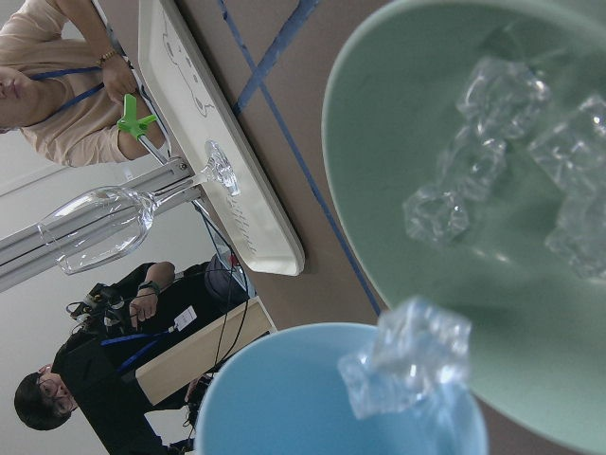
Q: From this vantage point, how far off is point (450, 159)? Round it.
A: 7in
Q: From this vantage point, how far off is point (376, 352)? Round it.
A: 7in
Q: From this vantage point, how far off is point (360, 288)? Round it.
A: 14in
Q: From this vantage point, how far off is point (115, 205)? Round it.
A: 18in
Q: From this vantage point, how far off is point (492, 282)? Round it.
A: 7in
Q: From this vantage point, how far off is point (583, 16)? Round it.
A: 4in
